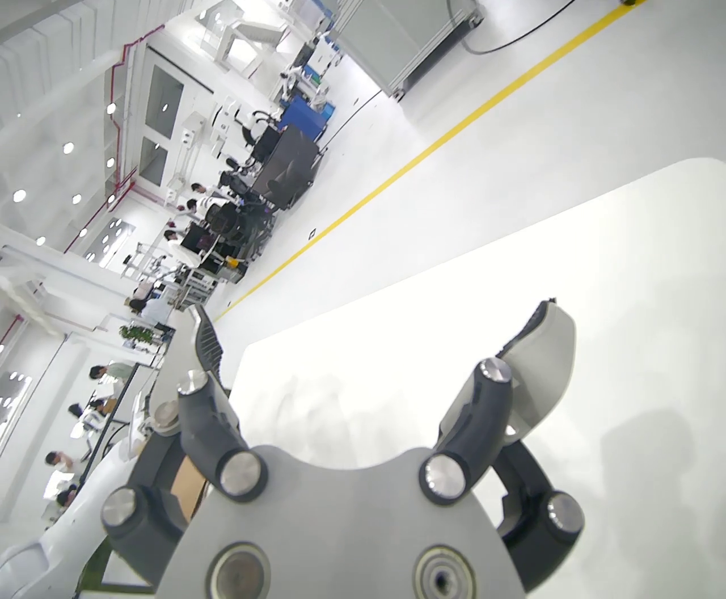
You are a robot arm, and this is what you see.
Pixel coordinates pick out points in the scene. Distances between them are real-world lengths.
From pixel (294, 191) to pixel (198, 255) it is 1.50 meters.
The distance of pixel (123, 247) from pixel (233, 70) is about 4.26 meters.
Measured point to point, pixel (216, 50) and pixel (552, 193) are 6.45 meters apart.
From the viewpoint of this photo, pixel (123, 247) is 5.51 meters away.
The distance between the camera and pixel (294, 191) comes out to 3.10 meters.
In camera coordinates, pixel (233, 70) has a depth of 4.82 meters.
Pixel (198, 255) lies at roughly 3.38 meters from the camera.
From where the picture was taken, pixel (216, 50) is about 4.70 meters away.
